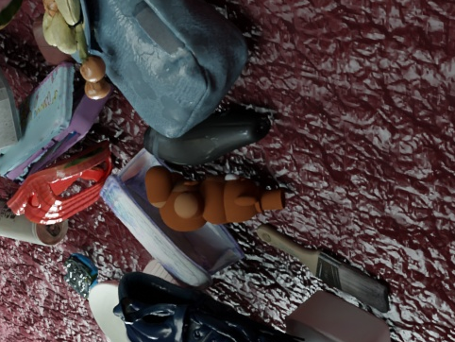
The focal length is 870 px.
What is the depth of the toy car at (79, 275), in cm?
120.0
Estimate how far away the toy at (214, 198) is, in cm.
82.5
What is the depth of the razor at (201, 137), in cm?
79.6
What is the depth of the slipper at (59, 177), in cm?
100.2
